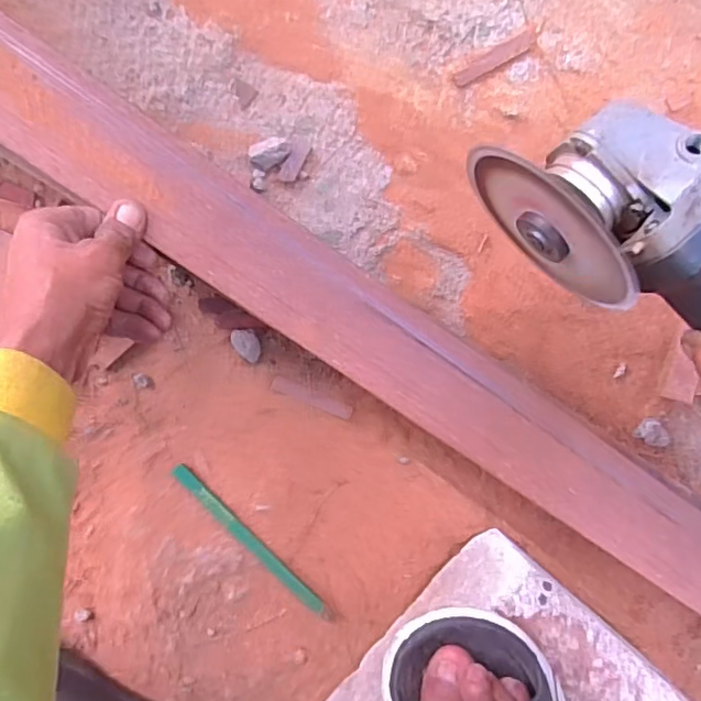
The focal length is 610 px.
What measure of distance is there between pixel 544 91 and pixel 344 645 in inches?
17.90

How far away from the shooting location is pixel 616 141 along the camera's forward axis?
0.884 feet

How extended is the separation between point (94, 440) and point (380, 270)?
255 mm

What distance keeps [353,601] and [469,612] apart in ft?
0.463

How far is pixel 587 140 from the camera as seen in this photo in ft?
0.895

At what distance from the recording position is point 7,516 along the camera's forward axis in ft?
0.808

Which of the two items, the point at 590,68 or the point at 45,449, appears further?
the point at 590,68

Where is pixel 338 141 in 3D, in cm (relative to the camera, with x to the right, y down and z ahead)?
(-0.9, -15.6, 46.4)

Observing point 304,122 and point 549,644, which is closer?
point 549,644

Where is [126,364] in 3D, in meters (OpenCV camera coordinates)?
(-0.169, 0.011, 0.467)

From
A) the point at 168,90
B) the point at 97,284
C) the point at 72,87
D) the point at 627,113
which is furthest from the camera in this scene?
the point at 168,90

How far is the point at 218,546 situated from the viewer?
0.474 meters

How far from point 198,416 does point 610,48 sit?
0.423 metres

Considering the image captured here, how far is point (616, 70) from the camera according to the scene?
18.49 inches

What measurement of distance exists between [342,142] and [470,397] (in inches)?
8.37

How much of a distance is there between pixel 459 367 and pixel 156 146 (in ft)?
0.783

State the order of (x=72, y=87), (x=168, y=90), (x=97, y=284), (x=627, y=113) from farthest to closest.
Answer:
1. (x=168, y=90)
2. (x=72, y=87)
3. (x=97, y=284)
4. (x=627, y=113)

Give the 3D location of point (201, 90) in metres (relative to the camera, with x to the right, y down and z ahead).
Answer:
(-0.108, -0.188, 0.455)

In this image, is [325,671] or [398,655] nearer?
[398,655]

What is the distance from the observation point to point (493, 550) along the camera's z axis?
435mm

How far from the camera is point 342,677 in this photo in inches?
18.93

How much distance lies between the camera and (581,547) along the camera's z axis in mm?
497

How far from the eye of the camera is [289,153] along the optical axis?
461mm
